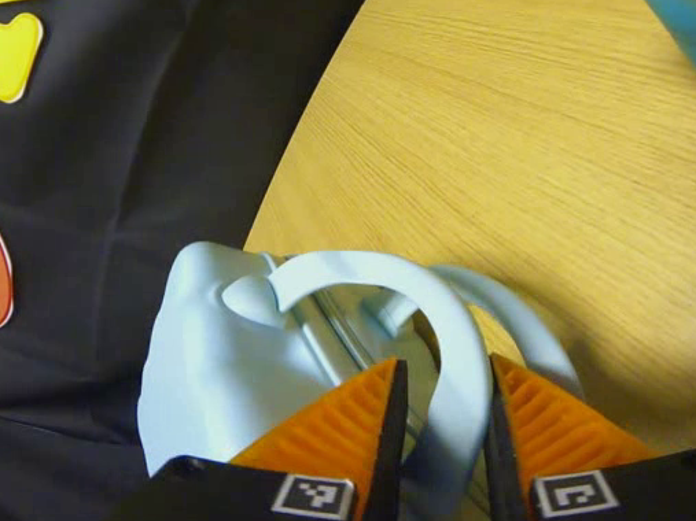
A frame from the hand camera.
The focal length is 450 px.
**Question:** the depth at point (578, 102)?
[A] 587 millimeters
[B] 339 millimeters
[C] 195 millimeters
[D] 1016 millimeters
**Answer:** C

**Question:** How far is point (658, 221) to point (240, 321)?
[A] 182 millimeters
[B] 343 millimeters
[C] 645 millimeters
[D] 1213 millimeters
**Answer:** A

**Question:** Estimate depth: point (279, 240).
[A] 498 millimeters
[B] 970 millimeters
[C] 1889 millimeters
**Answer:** A

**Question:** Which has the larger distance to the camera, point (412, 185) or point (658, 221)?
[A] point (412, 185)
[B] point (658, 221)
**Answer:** A

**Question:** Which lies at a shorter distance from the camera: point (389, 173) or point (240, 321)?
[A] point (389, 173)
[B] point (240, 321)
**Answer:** B

